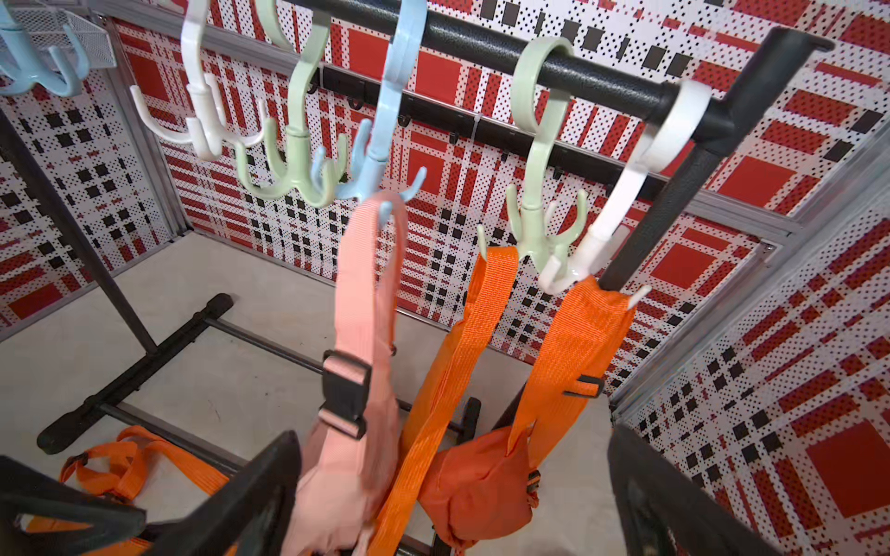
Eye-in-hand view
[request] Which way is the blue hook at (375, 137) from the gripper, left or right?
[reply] left
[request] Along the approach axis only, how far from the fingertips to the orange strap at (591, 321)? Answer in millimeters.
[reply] 113 mm
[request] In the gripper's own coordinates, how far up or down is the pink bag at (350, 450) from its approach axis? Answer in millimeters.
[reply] down 151 mm
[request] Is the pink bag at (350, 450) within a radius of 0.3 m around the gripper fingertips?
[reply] yes
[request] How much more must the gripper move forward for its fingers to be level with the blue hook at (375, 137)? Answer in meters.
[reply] 0.146 m
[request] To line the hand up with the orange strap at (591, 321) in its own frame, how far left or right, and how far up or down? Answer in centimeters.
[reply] right 9.6 cm / down 3.3 cm
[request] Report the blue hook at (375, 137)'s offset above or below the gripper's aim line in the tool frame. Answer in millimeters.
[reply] up 72 mm
